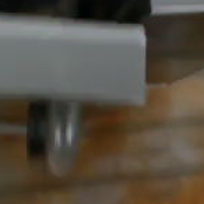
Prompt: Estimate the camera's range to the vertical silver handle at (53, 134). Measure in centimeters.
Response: 28.2

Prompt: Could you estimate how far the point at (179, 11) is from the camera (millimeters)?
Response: 248

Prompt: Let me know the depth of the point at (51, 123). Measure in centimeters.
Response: 28.1

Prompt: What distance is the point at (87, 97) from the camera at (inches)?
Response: 9.5

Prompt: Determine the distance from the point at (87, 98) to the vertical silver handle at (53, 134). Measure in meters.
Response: 0.047

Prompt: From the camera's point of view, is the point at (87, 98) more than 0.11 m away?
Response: Yes.

